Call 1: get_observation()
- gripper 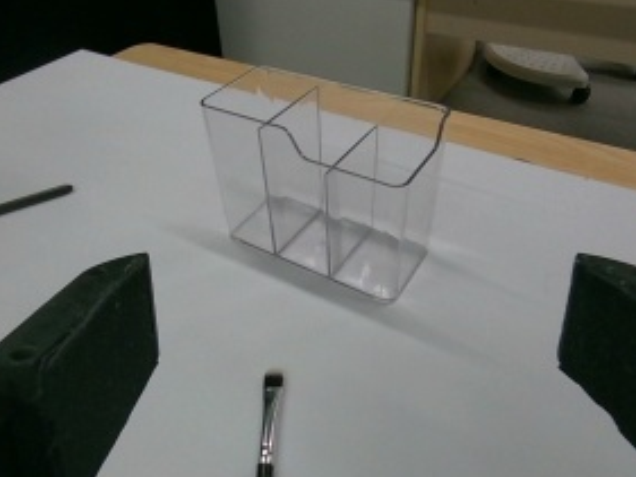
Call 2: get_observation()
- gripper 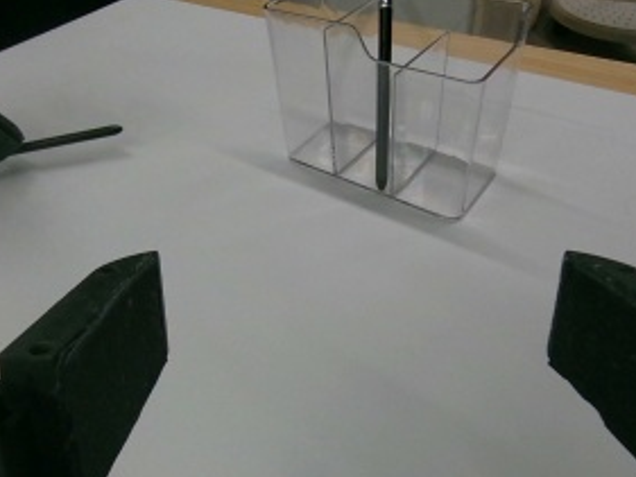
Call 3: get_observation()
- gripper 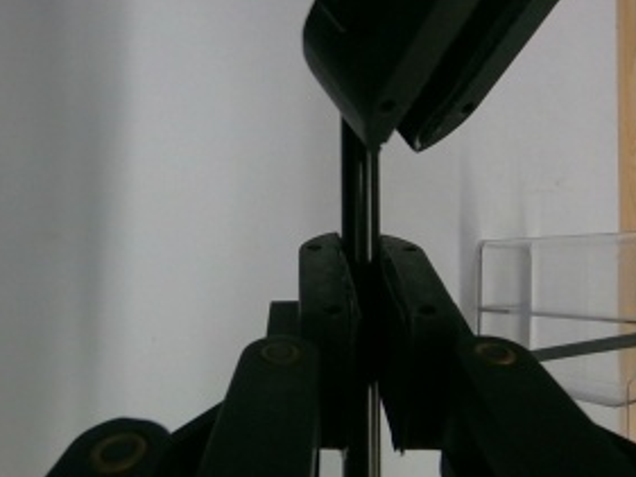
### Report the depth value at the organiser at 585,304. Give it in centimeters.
25.0

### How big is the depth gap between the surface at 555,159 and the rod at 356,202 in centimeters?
27.8

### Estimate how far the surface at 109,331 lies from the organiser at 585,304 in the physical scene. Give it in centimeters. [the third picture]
22.4

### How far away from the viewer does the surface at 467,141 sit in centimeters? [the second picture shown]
23.9

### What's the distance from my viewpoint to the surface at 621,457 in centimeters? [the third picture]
5.1

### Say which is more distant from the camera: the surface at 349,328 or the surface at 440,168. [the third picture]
surface at 440,168

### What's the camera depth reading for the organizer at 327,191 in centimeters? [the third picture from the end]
26.0

